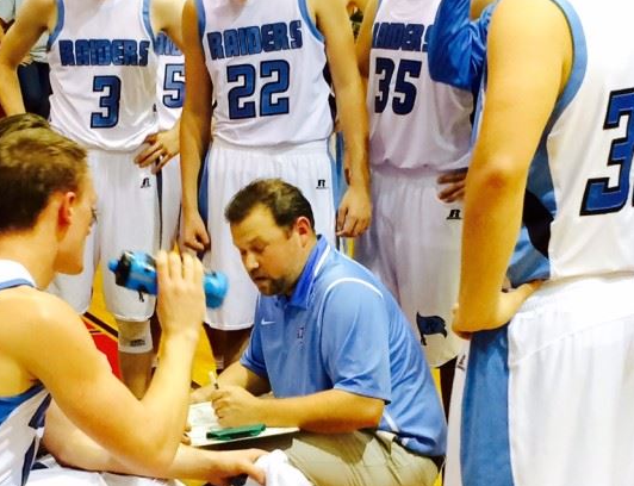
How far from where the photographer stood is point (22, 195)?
2.52 m

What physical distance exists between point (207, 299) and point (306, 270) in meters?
0.81

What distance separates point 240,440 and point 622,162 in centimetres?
148

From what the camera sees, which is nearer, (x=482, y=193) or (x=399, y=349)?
(x=482, y=193)

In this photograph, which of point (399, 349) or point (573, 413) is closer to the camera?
point (573, 413)

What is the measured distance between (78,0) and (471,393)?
3.03m

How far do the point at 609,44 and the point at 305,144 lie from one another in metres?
2.38

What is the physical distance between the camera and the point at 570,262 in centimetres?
247

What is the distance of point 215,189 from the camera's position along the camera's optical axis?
4.77m

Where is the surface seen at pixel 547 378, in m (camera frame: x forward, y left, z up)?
(2.47, -0.42, -0.25)

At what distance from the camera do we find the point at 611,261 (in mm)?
2506

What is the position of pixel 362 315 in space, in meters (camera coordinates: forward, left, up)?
(3.62, -0.12, -0.20)

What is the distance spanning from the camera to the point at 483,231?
7.70ft

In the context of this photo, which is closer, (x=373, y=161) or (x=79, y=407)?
(x=79, y=407)

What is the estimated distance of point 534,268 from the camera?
248 cm

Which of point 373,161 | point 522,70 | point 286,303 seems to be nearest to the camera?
point 522,70

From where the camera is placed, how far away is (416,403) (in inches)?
150

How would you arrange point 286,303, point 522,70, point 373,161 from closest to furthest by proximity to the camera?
1. point 522,70
2. point 286,303
3. point 373,161

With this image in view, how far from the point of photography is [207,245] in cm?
478

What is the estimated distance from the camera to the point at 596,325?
2.48 m

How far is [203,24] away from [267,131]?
0.43 m

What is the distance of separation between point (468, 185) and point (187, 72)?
2.53 m

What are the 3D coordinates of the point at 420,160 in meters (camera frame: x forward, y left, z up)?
(4.34, -0.33, 0.27)
